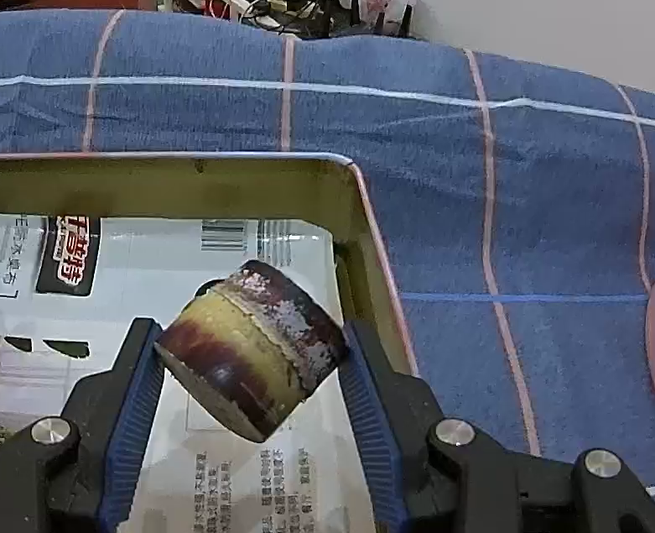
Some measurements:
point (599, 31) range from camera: 87.9 centimeters
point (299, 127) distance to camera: 21.3 centimeters
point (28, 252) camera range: 18.3 centimeters
